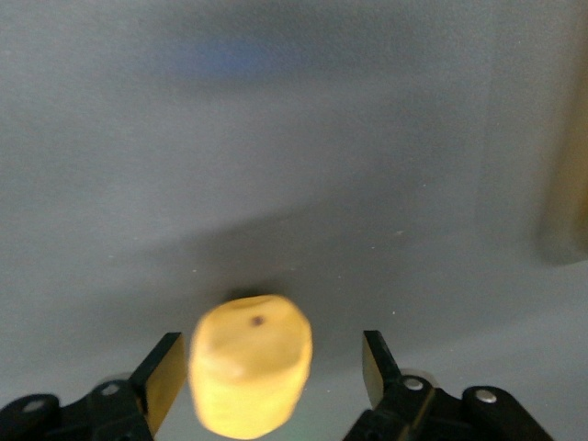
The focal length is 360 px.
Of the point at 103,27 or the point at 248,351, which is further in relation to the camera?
the point at 248,351

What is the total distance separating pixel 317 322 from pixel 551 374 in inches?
10.55

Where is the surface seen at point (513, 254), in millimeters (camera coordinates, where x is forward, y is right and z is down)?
(230, 141, 20)

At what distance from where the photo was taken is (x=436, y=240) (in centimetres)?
21.0

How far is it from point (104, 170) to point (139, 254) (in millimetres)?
48

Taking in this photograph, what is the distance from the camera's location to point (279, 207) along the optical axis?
0.584 feet

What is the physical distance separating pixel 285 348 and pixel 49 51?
0.154 m

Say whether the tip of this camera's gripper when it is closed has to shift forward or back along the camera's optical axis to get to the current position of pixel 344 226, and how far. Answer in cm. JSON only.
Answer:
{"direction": "forward", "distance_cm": 2.8}

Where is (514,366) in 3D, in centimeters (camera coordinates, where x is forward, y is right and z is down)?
(31.9, 19.7, 12.8)

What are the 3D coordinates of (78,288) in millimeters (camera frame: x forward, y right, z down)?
(186, -115, 33)

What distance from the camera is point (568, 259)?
0.243m

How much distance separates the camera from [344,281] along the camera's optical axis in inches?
8.55

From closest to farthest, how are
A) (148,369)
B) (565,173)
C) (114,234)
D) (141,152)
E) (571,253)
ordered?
1. (148,369)
2. (141,152)
3. (114,234)
4. (565,173)
5. (571,253)

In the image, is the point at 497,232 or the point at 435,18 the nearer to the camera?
the point at 435,18

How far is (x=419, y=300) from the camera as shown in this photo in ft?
0.790

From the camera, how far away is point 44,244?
0.168 m

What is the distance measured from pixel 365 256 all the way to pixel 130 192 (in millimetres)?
129

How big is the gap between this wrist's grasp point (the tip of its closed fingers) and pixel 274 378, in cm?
1.1

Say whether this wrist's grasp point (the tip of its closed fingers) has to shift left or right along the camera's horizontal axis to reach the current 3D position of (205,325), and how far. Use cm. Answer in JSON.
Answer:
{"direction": "left", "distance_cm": 3.5}

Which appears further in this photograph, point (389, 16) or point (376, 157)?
point (376, 157)

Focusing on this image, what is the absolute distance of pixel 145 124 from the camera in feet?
0.471

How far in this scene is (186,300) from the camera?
20.4cm

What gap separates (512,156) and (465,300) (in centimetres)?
11.1

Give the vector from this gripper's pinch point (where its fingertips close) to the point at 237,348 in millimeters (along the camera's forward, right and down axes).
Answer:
(3, -18, -4)

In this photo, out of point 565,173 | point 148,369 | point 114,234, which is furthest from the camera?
point 565,173

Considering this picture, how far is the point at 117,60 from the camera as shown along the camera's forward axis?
12.9 centimetres

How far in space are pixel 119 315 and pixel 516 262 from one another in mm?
251
